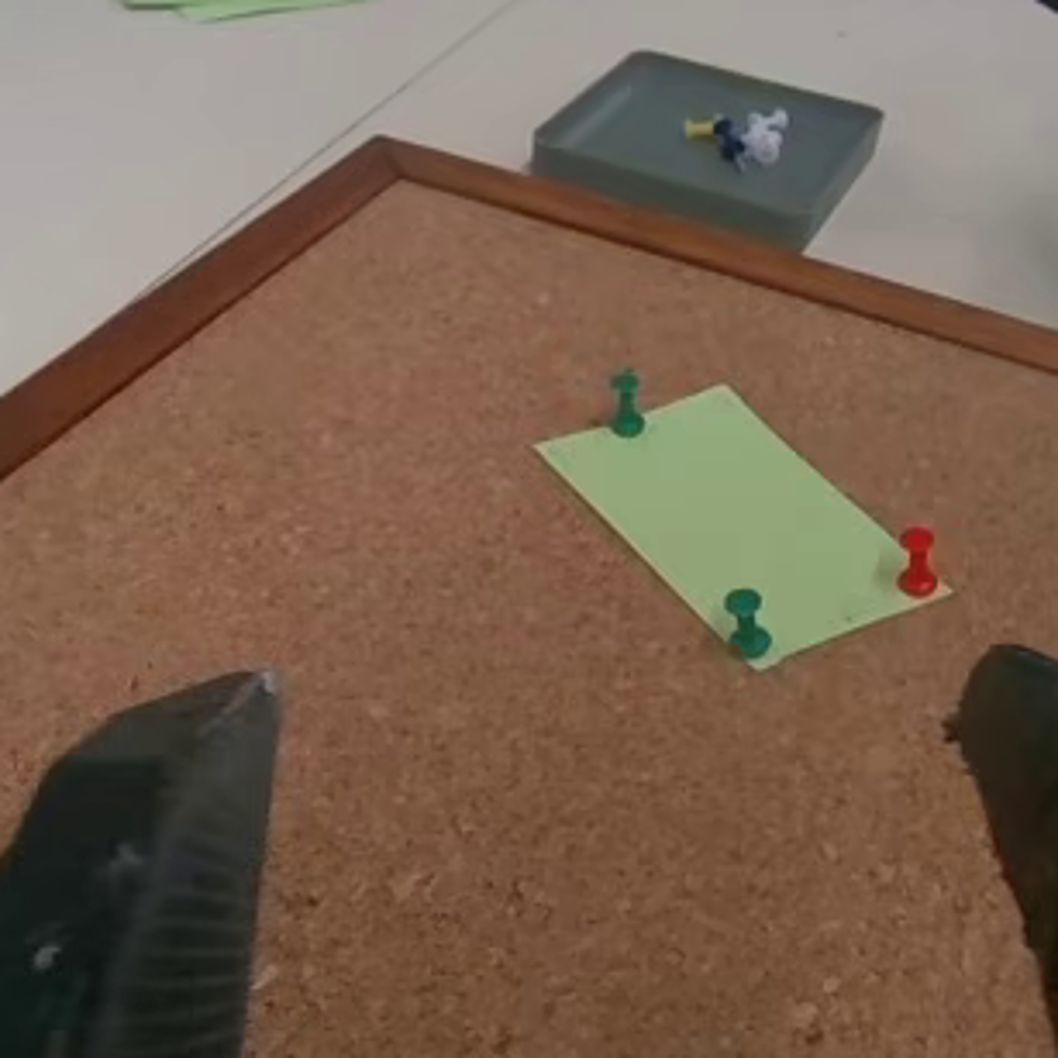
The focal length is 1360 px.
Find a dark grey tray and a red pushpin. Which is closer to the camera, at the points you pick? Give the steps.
Dark grey tray: pixel (615, 143), depth: about 43.3 cm
Red pushpin: pixel (914, 539), depth: about 26.3 cm
Compare the depths: 26.3 < 43.3
Answer: red pushpin
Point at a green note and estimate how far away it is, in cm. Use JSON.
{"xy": [708, 494], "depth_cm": 28.1}
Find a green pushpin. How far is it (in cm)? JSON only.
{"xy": [753, 642], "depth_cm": 24.5}
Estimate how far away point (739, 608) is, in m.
0.246
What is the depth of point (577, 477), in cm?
28.3
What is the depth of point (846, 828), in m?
0.219
